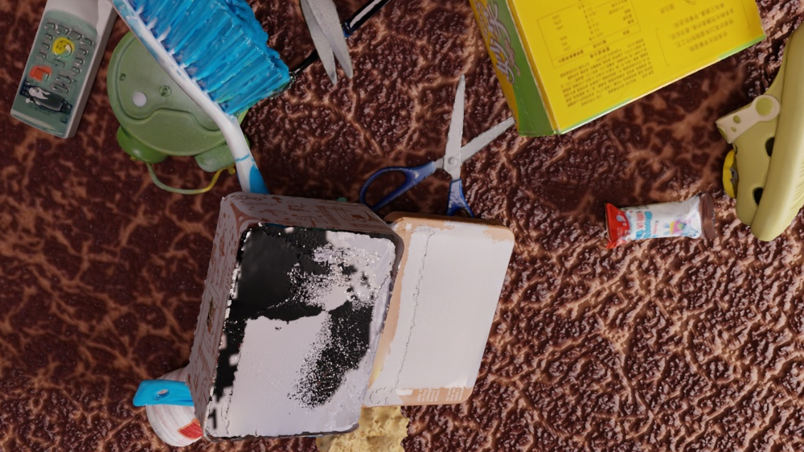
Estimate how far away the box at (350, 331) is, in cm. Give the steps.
Edges: (198, 308), (497, 306)
Physical span ≈ 24.7 cm
Apparent span = √((497 − 198)² + (308 − 306)²) = 299 px
Focal length ≈ 740 px
Depth = focal length × physical span ÷ apparent span = 740 × 24.7 ÷ 299 = 61.1 cm
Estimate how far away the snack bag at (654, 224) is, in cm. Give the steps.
Edges: (606, 225), (714, 215)
Physical span ≈ 9.7 cm
Apparent span = √((714 − 606)² + (225 − 215)²) = 108 px
Depth = focal length × physical span ÷ apparent span = 740 × 9.7 ÷ 108 = 66.5 cm
